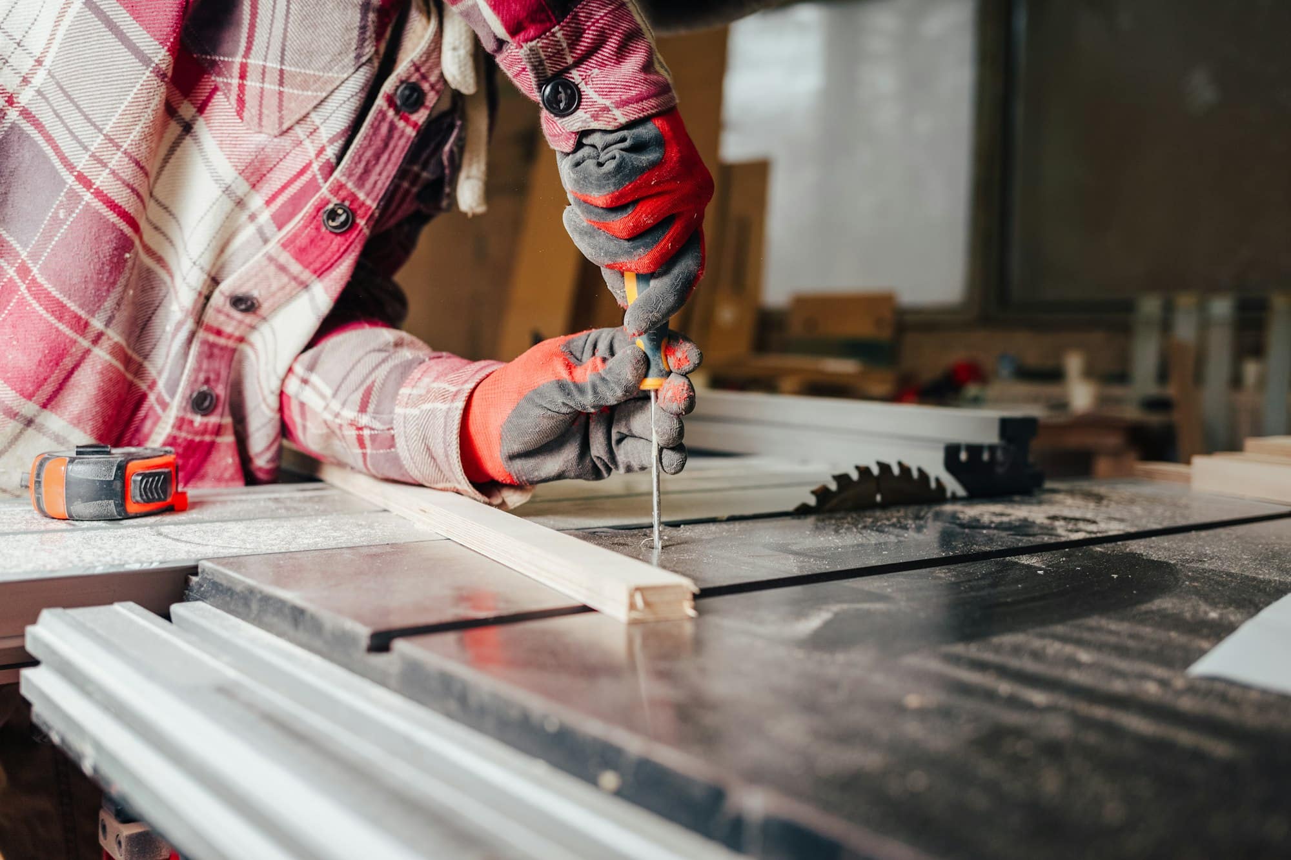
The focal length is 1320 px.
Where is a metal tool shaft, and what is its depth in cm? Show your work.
Position in the image: (654, 469)
Opposite edges: (652, 389), (657, 551)
Size in pixels = √((657 − 652)² + (551 − 389)²) = 162 px
Actual size ≈ 10.4 cm
Depth = focal length × actual size ÷ size in pixels = 1320 × 10.4 ÷ 162 = 84.7 cm
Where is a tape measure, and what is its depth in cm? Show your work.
Position in the image: (104, 483)
Opposite edges: (23, 483), (178, 482)
Size in pixels = √((178 − 23)² + (483 − 482)²) = 155 px
Actual size ≈ 10.2 cm
Depth = focal length × actual size ÷ size in pixels = 1320 × 10.2 ÷ 155 = 86.9 cm
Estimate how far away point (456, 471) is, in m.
0.910
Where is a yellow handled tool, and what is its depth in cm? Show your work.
Position in the image: (649, 385)
Opposite edges: (639, 274), (657, 558)
Size in pixels = √((657 − 639)² + (558 − 274)²) = 285 px
Actual size ≈ 17.9 cm
Depth = focal length × actual size ÷ size in pixels = 1320 × 17.9 ÷ 285 = 82.9 cm
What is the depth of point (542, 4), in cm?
82.4
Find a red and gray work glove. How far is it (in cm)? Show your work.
Position in the image: (574, 411)
Opposite edges: (461, 439), (688, 385)
Size in pixels = √((688 − 461)² + (439 − 385)²) = 233 px
Actual size ≈ 15.6 cm
Depth = focal length × actual size ÷ size in pixels = 1320 × 15.6 ÷ 233 = 88.4 cm
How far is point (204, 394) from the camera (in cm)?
103.5
